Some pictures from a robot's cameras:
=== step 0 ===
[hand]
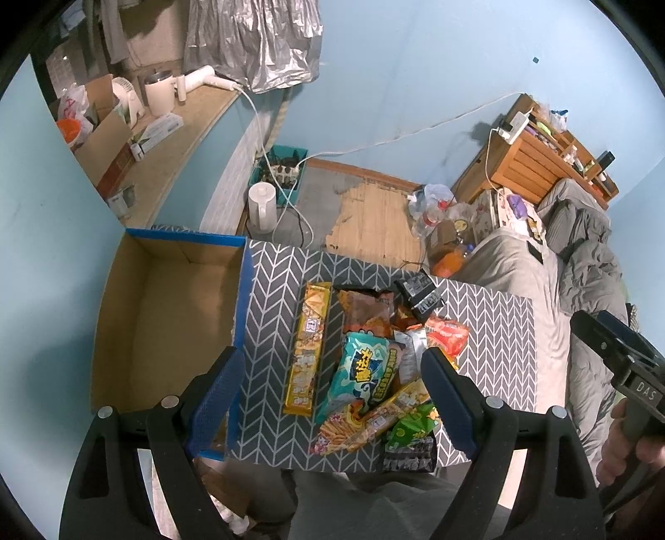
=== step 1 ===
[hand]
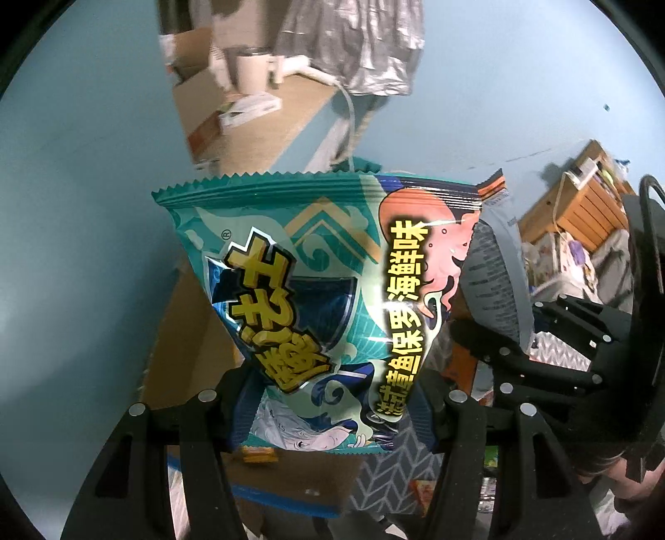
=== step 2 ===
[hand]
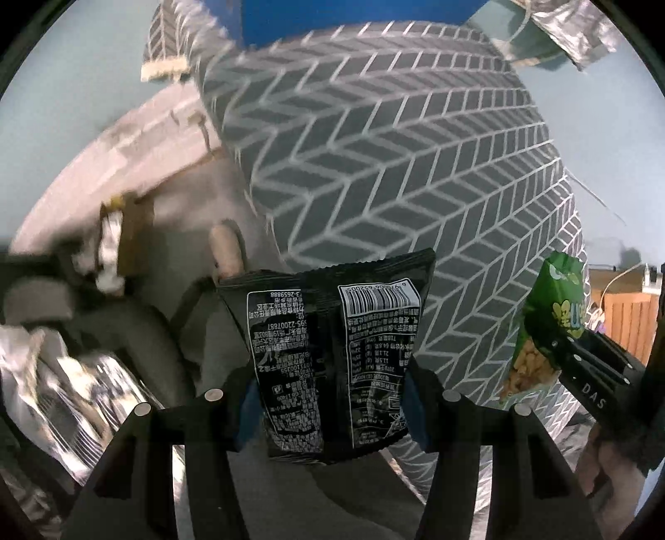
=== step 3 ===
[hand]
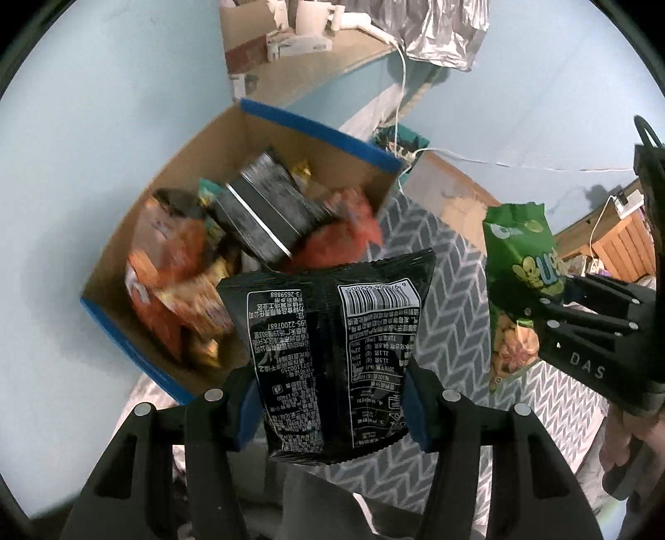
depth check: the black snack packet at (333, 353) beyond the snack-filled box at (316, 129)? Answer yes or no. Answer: no
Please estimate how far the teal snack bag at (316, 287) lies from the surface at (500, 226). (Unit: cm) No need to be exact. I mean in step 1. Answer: approximately 10 cm
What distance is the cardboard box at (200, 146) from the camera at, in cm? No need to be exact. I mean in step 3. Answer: approximately 24 cm
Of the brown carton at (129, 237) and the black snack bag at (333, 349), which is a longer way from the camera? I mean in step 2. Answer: the brown carton
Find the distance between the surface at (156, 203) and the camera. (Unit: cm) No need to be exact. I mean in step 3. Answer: approximately 19 cm
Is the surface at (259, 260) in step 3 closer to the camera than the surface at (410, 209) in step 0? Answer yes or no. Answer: yes
